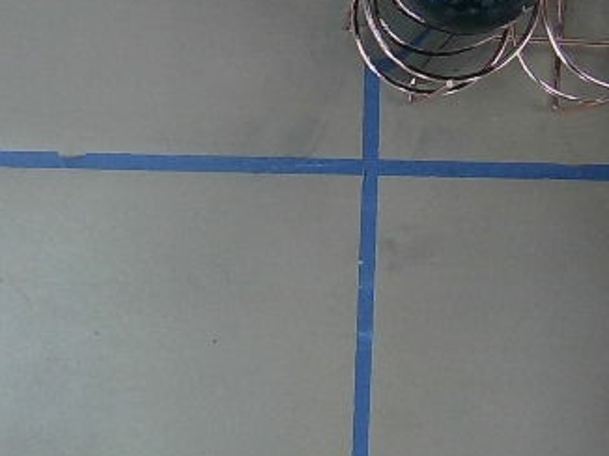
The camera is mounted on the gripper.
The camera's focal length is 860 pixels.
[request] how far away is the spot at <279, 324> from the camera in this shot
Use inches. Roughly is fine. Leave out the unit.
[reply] 21
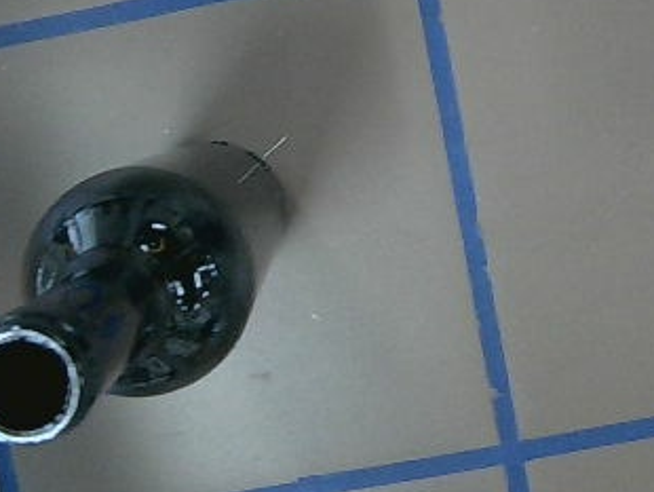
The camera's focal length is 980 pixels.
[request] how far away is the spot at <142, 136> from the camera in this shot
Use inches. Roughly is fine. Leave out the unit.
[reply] 18
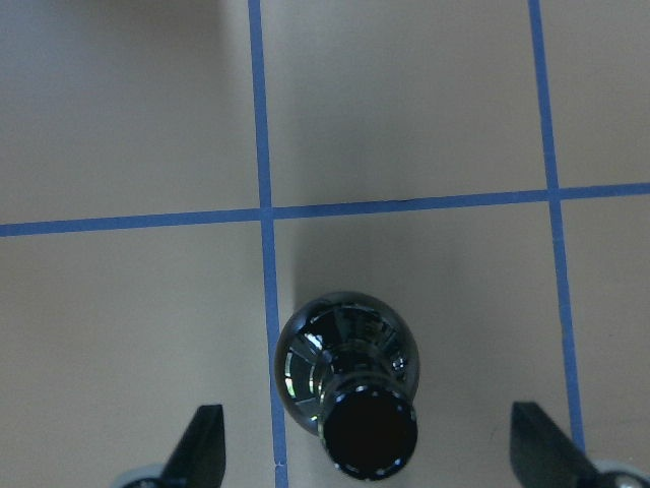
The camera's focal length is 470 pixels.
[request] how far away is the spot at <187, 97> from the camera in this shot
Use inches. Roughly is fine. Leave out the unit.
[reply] 15
